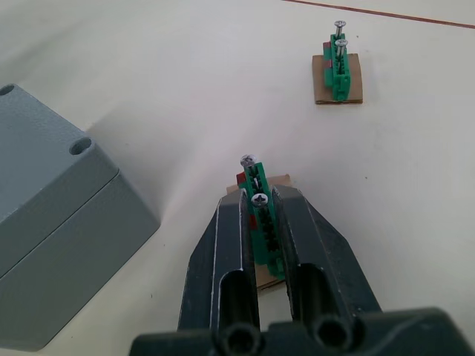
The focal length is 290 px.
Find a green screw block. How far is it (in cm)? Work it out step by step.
Position in the image: (266, 248)
Opposite edges: (249, 167), (273, 275)
Apparent size = sqrt((273 - 249)^2 + (275 - 167)^2) = 111 px
Actual size: about 4.0 cm
Distance = focal length * actual size / apparent size = 290 * 4.0 / 111 = 10.5 cm
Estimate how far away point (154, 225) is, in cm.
13.3
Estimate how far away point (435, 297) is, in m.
0.102
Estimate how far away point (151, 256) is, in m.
0.127
